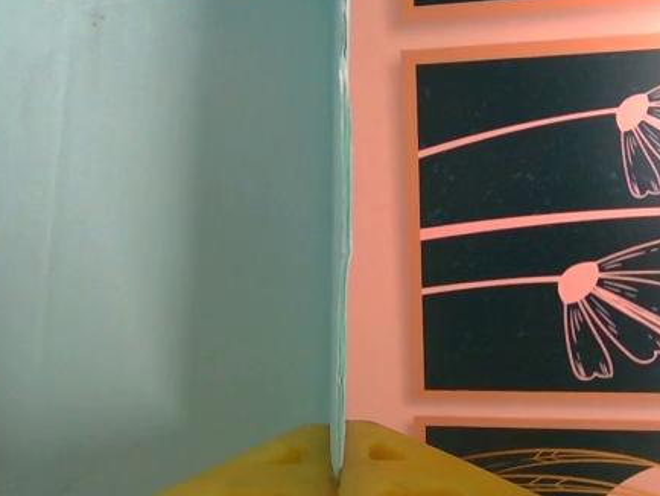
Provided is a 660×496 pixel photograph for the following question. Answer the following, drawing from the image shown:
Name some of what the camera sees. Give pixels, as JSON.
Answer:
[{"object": "paper box", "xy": [79, 198]}]

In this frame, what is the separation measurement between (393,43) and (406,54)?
0.044ft

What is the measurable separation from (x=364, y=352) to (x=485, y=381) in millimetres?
119

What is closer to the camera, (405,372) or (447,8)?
(447,8)

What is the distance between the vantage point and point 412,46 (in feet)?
1.52

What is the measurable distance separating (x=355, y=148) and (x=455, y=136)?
0.08m

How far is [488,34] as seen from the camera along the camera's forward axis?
45.3 cm

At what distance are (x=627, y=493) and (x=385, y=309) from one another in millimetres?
317

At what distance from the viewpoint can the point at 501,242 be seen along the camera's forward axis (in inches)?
20.41

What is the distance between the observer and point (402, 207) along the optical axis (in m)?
0.52

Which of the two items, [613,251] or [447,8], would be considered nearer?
[447,8]

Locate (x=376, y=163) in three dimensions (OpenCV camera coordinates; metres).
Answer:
(0.039, -0.071, 0.503)

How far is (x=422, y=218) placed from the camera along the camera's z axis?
0.52 meters

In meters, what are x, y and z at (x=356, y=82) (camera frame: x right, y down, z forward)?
(0.021, -0.132, 0.478)

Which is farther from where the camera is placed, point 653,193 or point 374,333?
point 374,333

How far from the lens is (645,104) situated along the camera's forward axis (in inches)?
18.13

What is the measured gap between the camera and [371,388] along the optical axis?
1.941ft

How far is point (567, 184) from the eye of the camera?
0.49 m
